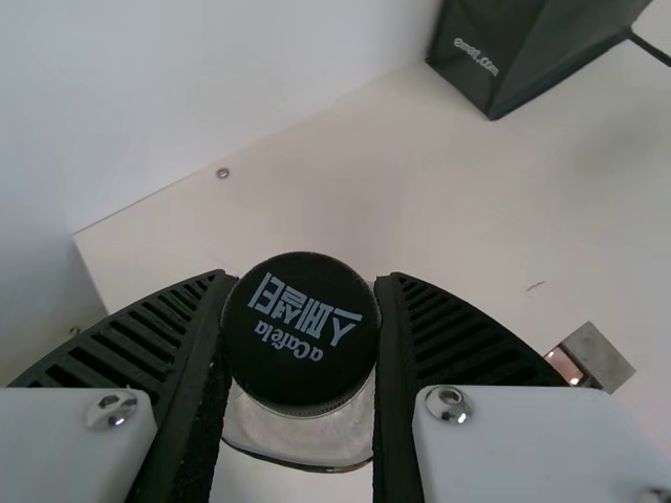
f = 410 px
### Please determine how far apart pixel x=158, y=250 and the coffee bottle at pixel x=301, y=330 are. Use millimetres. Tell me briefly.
374 mm or so.

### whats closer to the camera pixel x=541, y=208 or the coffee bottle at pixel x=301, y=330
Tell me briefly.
The coffee bottle at pixel x=301, y=330, it seems.

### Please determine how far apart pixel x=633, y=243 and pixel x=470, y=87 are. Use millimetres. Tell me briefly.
Straight line: 261 mm.

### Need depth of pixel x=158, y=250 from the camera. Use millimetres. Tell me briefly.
I'd say 426 mm.

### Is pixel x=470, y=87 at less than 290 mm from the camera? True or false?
False

